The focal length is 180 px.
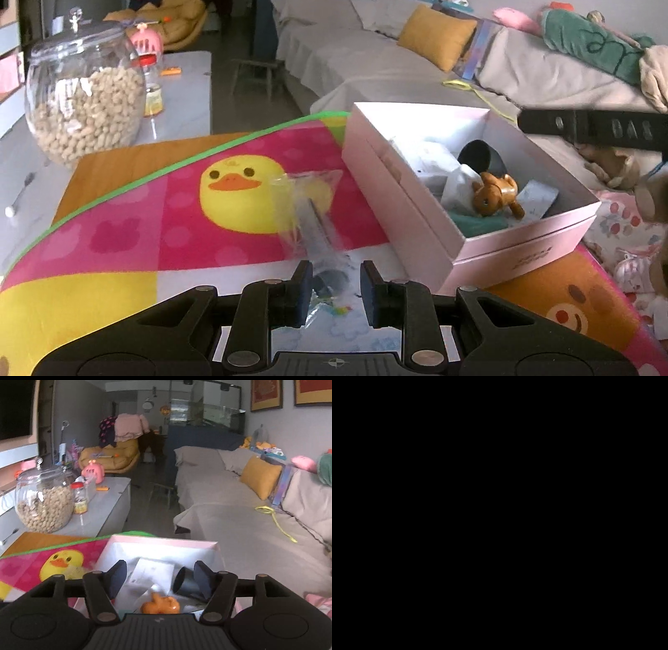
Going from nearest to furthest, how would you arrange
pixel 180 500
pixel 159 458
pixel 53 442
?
pixel 180 500
pixel 53 442
pixel 159 458

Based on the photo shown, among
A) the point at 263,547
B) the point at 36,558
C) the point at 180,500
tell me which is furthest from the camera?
the point at 180,500

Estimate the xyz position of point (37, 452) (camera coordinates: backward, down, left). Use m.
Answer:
(-2.114, -0.990, 1.936)

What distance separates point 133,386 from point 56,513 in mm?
5257

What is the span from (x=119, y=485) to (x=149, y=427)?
62.85 inches

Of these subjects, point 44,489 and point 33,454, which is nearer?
point 44,489

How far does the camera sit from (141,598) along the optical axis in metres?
0.239

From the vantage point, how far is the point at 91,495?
3.089 ft

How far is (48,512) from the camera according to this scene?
58.6 centimetres

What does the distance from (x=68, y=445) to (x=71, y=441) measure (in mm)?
125

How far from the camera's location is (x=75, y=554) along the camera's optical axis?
357 mm

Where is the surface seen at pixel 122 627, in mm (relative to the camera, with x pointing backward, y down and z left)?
(-48, 36, 14)

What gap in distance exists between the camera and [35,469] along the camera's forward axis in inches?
22.85

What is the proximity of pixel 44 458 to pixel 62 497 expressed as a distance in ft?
8.299

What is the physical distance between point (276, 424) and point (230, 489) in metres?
0.963

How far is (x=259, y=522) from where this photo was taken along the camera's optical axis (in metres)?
0.734

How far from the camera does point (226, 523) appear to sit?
2.401ft

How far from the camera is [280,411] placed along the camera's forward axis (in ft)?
4.055

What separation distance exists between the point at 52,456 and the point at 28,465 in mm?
656

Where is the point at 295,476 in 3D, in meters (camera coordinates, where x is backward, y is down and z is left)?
(-0.867, -0.238, -0.785)

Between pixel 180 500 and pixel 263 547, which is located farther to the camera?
pixel 180 500

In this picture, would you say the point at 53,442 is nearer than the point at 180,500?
No

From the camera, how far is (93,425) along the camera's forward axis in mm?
3912
